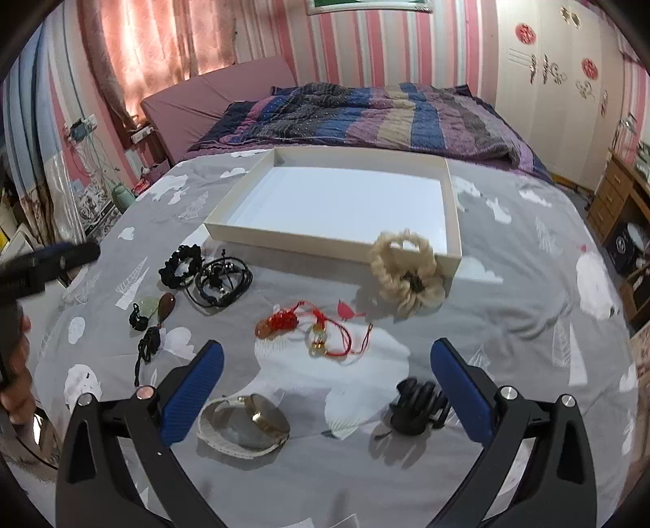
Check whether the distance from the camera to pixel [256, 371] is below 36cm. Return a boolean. True
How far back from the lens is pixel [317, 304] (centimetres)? Roughly 25.4cm.
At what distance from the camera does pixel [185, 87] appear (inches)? Roughly 48.8in.
